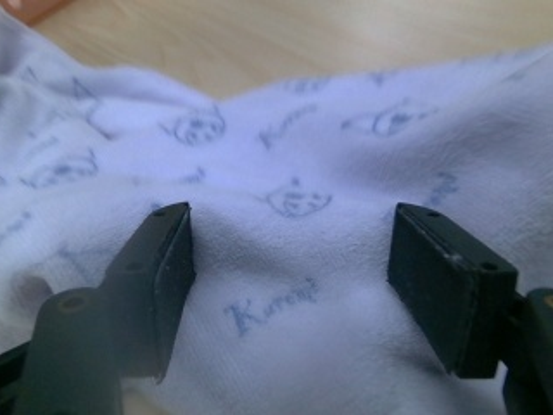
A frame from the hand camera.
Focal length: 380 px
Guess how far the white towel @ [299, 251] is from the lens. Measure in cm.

10.7 centimetres

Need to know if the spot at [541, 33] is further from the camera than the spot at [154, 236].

Yep

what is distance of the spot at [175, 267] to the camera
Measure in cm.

8.6 centimetres

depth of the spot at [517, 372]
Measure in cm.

6.8 centimetres

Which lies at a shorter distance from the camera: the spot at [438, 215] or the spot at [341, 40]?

The spot at [438, 215]

